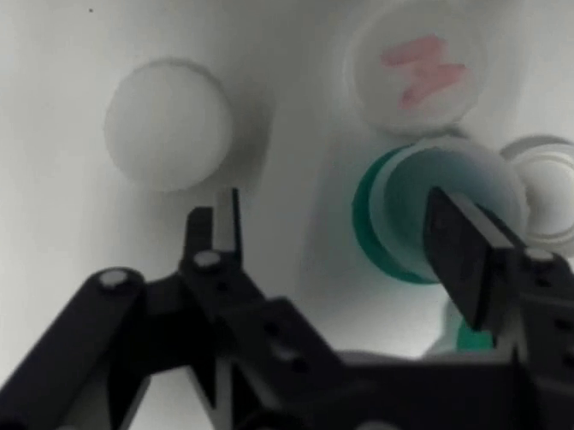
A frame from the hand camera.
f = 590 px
Prompt: Would you say the white cap at pixel <417, 60> is wider than 2 centimeters? Reply YES or NO.
Response: YES

